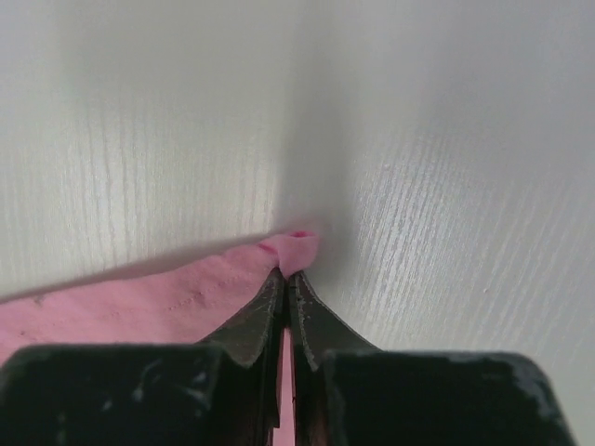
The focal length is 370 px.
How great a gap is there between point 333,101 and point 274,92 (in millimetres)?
20

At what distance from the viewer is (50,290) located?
16.0 cm

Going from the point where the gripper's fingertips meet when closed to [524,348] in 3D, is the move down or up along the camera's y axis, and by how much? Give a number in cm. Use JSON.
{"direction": "down", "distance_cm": 3.0}

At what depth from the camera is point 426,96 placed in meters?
0.121

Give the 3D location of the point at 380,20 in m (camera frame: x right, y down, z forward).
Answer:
(0.027, -0.065, 0.115)

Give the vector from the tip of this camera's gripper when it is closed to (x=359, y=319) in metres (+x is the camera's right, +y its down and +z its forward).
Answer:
(0.029, 0.018, 0.001)

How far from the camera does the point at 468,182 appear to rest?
12.9 cm

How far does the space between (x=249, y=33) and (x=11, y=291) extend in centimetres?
15.1

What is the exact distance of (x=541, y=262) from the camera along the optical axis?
13.6cm

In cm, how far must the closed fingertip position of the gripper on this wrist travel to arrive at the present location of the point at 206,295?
3.4

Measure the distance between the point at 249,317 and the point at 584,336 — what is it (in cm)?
13.9

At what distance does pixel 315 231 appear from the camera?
139 mm

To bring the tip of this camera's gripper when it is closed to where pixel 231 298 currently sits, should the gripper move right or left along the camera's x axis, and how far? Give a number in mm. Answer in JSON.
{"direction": "left", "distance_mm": 23}

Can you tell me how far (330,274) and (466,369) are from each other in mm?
113

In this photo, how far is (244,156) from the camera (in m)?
0.133

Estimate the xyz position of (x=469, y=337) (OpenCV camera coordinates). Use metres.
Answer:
(0.071, 0.046, 0.149)

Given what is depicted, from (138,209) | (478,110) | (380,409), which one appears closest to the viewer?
(380,409)

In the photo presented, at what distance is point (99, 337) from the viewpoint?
16.1cm

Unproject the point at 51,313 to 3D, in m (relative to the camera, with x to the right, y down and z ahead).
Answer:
(-0.109, 0.039, 0.160)

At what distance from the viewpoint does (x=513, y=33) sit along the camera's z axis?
0.371ft

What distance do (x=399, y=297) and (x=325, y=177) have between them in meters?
0.057

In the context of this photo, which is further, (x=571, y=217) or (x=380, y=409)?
(x=571, y=217)

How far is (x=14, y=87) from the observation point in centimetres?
13.2

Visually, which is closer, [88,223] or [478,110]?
[478,110]

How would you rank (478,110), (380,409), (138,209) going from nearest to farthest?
(380,409)
(478,110)
(138,209)

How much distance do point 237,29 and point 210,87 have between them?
21 mm

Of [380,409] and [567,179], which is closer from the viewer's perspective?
[380,409]
